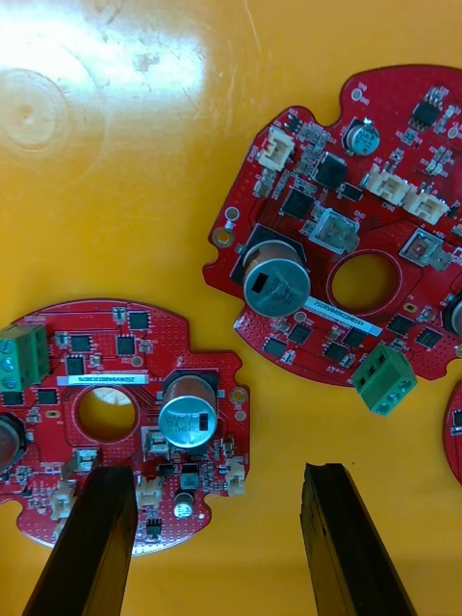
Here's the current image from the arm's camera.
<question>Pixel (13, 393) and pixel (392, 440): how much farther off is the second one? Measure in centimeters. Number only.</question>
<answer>2.2</answer>
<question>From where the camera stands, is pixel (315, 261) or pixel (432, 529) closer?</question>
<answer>pixel (315, 261)</answer>
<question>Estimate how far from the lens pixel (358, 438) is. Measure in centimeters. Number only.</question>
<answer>13.8</answer>
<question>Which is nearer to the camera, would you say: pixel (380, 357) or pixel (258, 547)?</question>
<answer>pixel (380, 357)</answer>
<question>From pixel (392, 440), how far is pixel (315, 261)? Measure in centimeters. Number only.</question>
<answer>8.0</answer>
